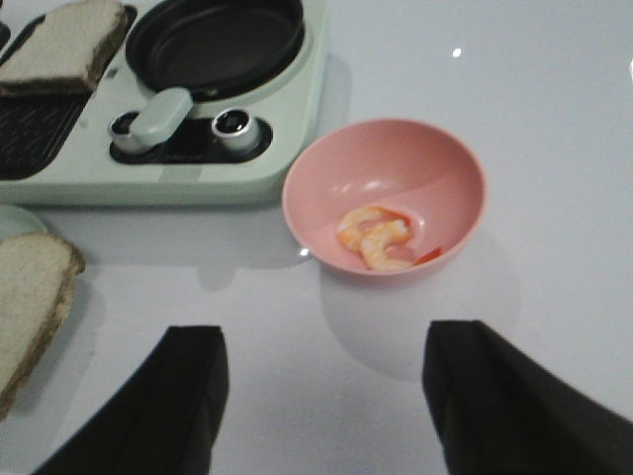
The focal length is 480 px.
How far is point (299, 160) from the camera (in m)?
0.342
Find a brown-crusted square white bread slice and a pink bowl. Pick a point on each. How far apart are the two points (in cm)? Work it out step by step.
Brown-crusted square white bread slice: at (41, 264), depth: about 37.0 cm
Pink bowl: at (401, 165), depth: about 36.4 cm
Offset in the image plane: about 28.2 cm
Depth offset = 37.0 - 36.4 = 0.6 cm
Straight-line distance = sqrt(offset in the image plane^2 + depth offset^2) = sqrt(28.2^2 + 0.6^2) = 28.2 cm
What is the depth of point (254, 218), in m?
0.397
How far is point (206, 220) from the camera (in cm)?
40.6
